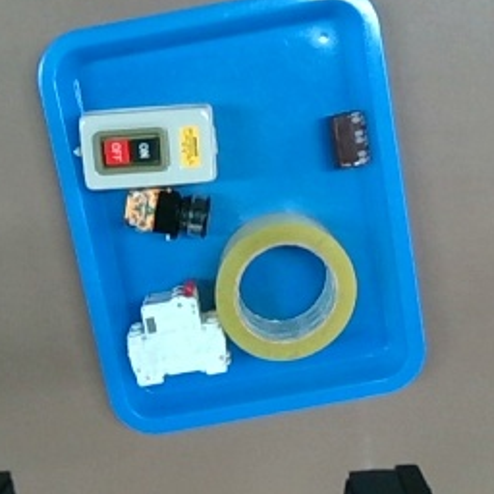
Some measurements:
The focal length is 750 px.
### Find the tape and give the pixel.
286,290

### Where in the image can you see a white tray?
Not in this picture.

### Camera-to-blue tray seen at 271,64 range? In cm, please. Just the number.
59.6

